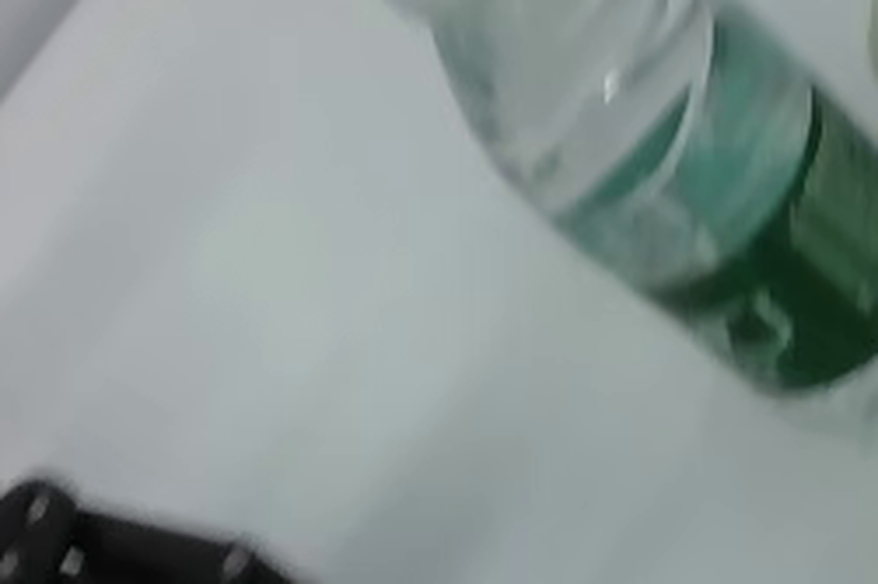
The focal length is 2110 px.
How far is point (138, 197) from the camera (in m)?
0.73
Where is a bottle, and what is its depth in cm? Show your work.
Location: (683, 152)
Edge pixels: (561, 232), (758, 14)
Size in pixels = √((758 − 561)² + (232 − 14)²) = 294 px
Real size ≈ 5.9 cm
Depth = focal length × real size ÷ size in pixels = 2110 × 5.9 ÷ 294 = 42.3 cm
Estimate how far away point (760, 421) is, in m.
0.51
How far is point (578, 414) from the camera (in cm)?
55.2
